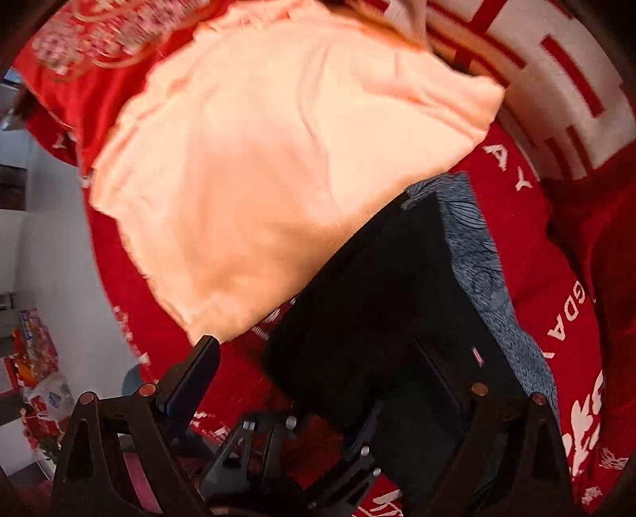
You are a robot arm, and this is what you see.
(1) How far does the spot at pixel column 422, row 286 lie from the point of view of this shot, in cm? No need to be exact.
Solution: 16 cm.
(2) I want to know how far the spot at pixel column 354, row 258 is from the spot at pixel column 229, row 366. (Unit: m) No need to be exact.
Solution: 0.15 m.
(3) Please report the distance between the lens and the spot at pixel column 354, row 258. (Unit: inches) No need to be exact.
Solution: 6 in.
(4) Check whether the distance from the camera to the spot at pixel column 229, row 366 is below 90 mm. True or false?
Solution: False.
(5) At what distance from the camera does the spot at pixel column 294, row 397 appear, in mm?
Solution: 151 mm.
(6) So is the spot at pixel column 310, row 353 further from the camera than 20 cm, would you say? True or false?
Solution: False.
